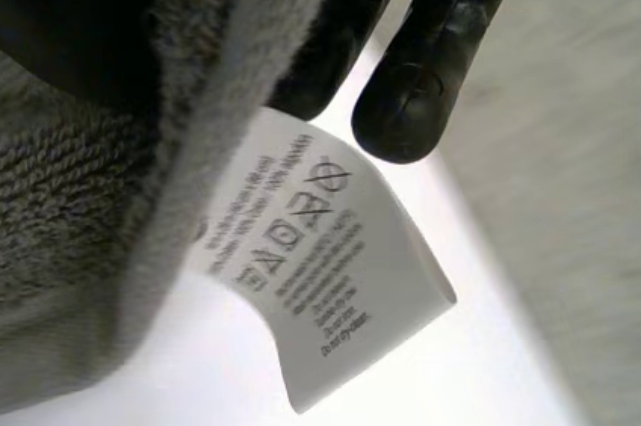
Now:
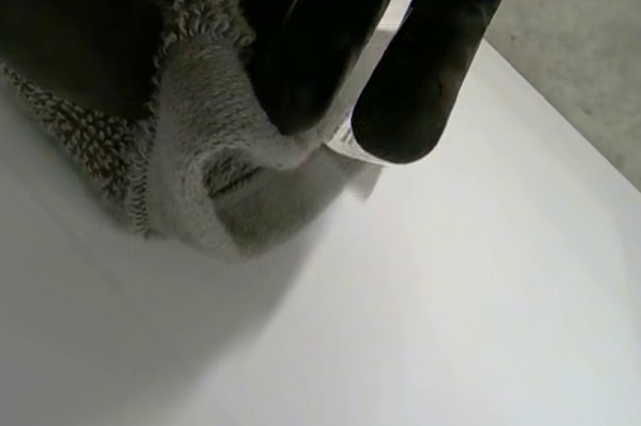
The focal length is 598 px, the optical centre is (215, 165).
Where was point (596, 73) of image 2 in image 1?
[594, 358]
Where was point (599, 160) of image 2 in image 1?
out of view
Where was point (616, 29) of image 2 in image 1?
[623, 327]
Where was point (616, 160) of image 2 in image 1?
out of view
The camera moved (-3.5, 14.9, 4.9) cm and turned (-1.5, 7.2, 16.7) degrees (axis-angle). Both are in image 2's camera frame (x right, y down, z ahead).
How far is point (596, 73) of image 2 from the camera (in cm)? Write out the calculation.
In image 1: (594, 358)
Lens distortion: small
With the camera's turn undone = (594, 358) rotated by (1.5, -7.2, -16.7) degrees = (528, 231)
Disparity in y = 231 − 73 = 158 px
Pixels from centre = 231 − 165 = 66 px
Depth = (focal length × move down − pixels from centre × move ahead) / disparity = (598 × 14.9 − 66 × 4.9) / 158 = (8910.2 − 323.4) / 158 = 8586.8 / 158 = 54.3 cm
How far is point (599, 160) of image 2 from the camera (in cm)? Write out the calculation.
In image 1: out of view, so can't triangulate
Depth by eye ≈ 51.9 cm
